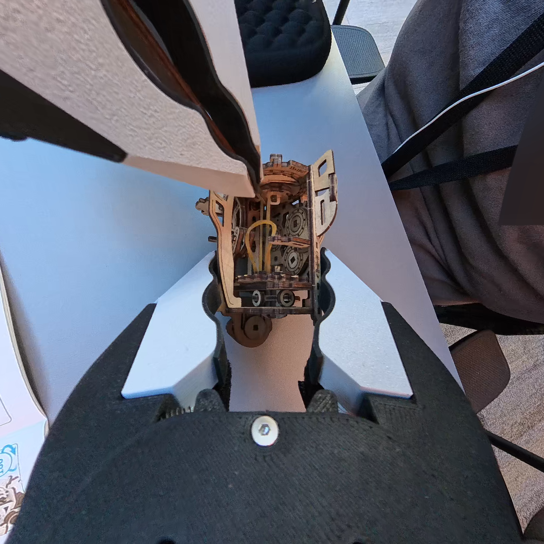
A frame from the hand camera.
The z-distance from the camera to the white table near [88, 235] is 15.6 centimeters.
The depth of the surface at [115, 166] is 16.4 centimeters.
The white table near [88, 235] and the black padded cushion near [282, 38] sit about 21.5 centimeters from each other.
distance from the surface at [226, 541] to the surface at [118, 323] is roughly 15.2 centimeters
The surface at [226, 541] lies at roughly 3.7 centimeters from the camera.
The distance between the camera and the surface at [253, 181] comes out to 10.2 centimeters.
